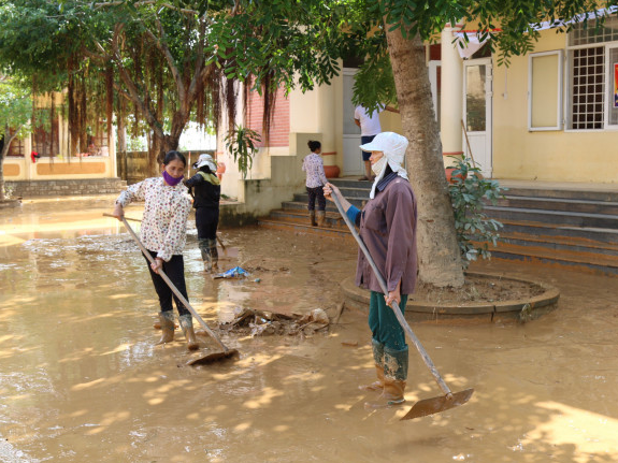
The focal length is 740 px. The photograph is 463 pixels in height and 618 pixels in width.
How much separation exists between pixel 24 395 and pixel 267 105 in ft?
25.0

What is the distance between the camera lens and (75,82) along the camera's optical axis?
1237 centimetres

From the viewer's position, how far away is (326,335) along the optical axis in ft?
21.9

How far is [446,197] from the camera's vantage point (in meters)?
7.38

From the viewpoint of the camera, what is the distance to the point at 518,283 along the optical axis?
7.94 meters

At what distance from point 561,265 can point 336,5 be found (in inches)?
175

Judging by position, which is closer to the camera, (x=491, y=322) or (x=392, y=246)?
(x=392, y=246)

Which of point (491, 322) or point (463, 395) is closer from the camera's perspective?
point (463, 395)

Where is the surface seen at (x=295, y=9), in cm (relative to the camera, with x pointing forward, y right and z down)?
(734, -14, -220)

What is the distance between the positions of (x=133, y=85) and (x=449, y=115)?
5.58 m

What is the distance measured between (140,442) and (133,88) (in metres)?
9.19

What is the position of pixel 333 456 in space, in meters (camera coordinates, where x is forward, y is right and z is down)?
(4.12, 0.14, 1.25)

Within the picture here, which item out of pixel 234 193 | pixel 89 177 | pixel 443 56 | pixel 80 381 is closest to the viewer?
pixel 80 381

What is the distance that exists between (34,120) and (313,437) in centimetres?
1950

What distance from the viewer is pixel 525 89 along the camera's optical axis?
14454 millimetres

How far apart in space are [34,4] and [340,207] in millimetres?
8569

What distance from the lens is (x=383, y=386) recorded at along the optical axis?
5.08m

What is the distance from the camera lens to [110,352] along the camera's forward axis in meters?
6.16

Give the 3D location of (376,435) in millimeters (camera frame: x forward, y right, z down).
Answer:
(4407, 402, 1213)

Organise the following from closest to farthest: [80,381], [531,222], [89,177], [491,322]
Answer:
[80,381] → [491,322] → [531,222] → [89,177]

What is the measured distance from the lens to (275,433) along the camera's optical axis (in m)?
4.45

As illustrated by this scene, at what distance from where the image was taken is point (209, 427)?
14.9 feet

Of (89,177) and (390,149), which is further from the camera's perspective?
(89,177)
